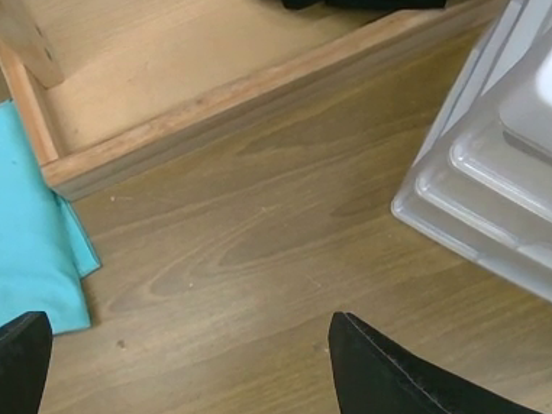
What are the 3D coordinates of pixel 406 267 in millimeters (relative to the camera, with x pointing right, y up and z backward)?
(99, -47, -445)

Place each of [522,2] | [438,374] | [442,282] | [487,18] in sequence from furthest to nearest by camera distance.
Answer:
[487,18] > [442,282] > [522,2] > [438,374]

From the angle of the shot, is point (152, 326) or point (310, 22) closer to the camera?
point (152, 326)

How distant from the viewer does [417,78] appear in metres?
0.478

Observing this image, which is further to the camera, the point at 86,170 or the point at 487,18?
the point at 487,18

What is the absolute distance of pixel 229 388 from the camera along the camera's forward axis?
0.419 meters

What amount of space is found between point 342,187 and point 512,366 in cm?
18.4

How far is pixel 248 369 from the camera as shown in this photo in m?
0.423

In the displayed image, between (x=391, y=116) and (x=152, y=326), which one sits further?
(x=391, y=116)

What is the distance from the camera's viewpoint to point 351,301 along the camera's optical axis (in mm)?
437

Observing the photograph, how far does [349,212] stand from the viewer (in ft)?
1.485

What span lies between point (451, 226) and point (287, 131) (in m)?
0.146

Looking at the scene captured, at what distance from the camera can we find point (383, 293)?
1.444 ft

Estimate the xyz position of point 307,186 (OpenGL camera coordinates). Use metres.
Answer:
(0.024, 0.016, -0.456)

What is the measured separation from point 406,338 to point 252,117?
0.205 metres

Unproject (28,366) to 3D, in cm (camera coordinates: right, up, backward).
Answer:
(-5.8, -3.7, -12.5)

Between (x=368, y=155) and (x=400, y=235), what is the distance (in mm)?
68

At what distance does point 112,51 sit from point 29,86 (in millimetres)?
85

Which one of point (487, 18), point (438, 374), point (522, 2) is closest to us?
point (438, 374)

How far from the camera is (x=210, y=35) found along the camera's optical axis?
47.5cm

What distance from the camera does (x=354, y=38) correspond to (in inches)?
16.85

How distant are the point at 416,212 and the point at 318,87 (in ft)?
0.399

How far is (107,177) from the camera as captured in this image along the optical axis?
43.0cm
